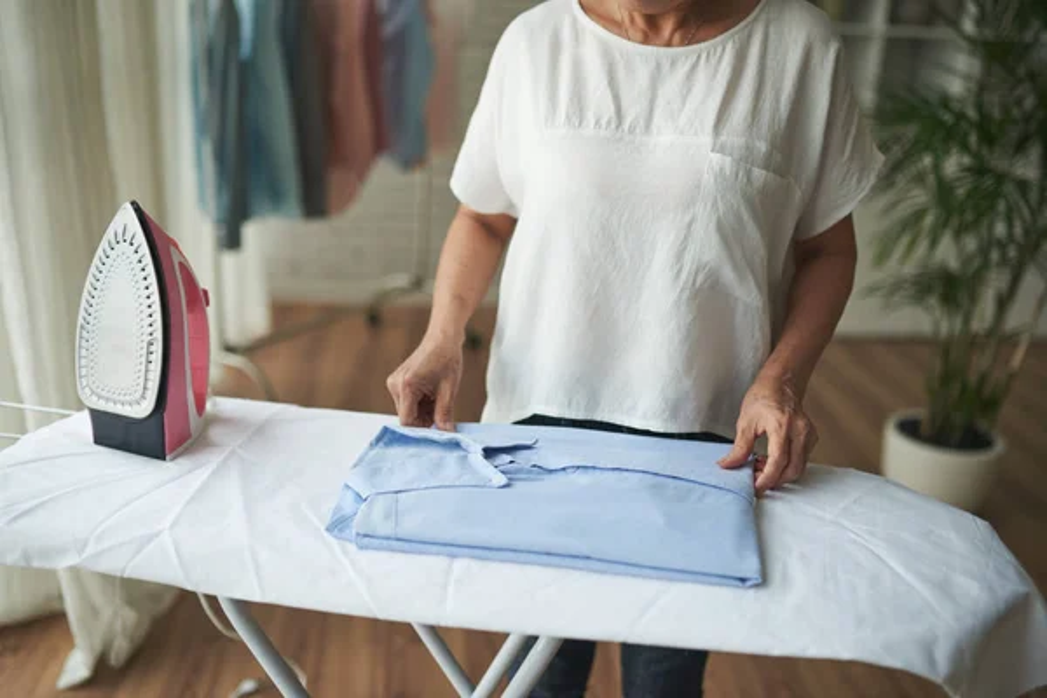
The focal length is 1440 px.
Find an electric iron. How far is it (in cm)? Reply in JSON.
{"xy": [143, 341], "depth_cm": 143.1}
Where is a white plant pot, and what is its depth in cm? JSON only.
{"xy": [939, 465], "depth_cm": 297.2}
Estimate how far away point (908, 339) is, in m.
4.385
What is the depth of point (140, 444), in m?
1.447
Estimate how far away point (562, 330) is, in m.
1.560
